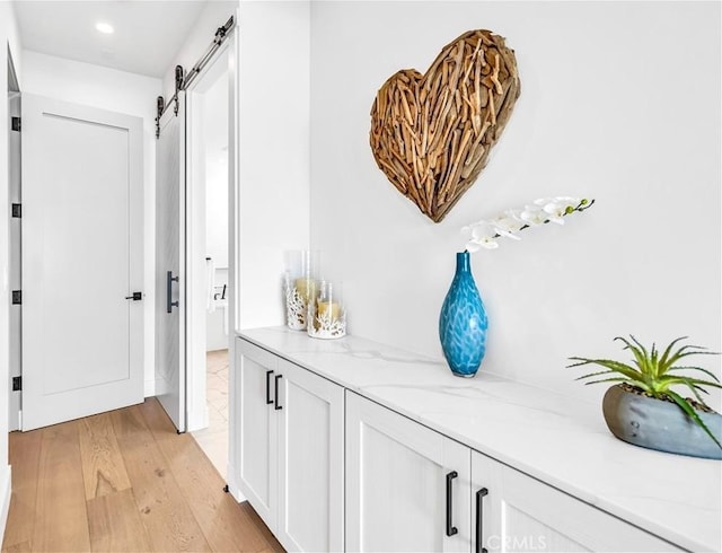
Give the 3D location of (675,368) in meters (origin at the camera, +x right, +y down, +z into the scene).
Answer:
(0.59, 0.17, 0.82)

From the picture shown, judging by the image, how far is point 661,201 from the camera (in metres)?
0.94

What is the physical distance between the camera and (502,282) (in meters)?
1.28

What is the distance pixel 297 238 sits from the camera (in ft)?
7.09

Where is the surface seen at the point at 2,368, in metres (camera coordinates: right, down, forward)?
(-1.58, 0.41, 1.92)

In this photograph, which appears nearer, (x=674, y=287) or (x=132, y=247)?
(x=674, y=287)

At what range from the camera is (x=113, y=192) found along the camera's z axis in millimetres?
3160

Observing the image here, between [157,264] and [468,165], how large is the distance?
2.84 metres

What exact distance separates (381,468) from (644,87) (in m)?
1.10

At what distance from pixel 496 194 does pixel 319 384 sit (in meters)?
0.80

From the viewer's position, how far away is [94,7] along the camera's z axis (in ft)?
8.19

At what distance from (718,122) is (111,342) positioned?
11.5 feet

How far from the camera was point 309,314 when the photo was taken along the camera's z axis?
1907mm

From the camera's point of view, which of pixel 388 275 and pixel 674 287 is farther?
pixel 388 275

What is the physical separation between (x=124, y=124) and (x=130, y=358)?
67.4 inches

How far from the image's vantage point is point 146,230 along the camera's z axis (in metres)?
3.47

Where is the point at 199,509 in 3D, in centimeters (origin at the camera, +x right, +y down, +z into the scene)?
(-73, 105, 197)

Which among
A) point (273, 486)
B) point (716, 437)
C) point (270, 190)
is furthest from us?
point (270, 190)

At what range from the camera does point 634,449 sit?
0.80 m

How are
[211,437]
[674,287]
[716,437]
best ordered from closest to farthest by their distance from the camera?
[716,437]
[674,287]
[211,437]

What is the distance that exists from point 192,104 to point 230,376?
1738 mm

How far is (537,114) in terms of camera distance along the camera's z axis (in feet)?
3.88

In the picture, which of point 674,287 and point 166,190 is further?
point 166,190
